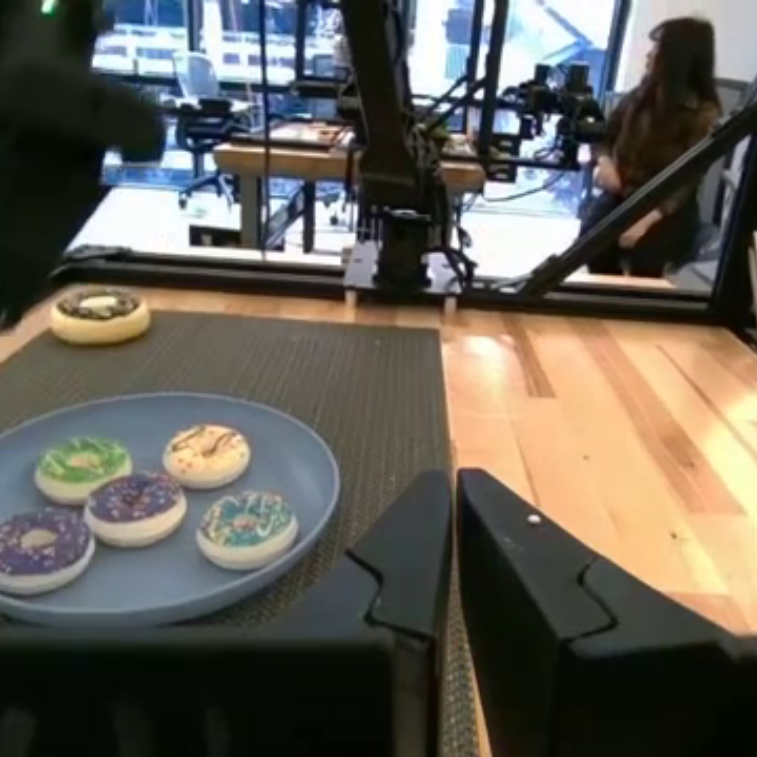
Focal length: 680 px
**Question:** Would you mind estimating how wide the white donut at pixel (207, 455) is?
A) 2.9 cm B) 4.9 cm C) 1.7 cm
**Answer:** B) 4.9 cm

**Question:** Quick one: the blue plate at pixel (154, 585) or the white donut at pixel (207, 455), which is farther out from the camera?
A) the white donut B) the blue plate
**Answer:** A) the white donut

